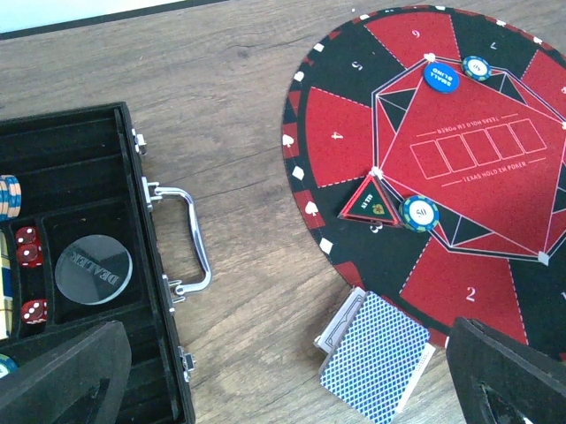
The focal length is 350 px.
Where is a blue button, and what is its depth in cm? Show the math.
Pixel: (439, 77)
Edges: (424, 69), (458, 86)
Span in the image = sqrt((458 - 424)^2 + (86 - 69)^2) = 38 px
Real span ≈ 5.1 cm
Depth = focal length * real span / span in the image = 350 * 5.1 / 38 = 47.0 cm
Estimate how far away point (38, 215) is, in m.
0.300
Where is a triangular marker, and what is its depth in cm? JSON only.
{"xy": [372, 200], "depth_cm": 36.9}
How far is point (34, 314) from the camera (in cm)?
27.8
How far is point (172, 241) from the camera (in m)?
0.330
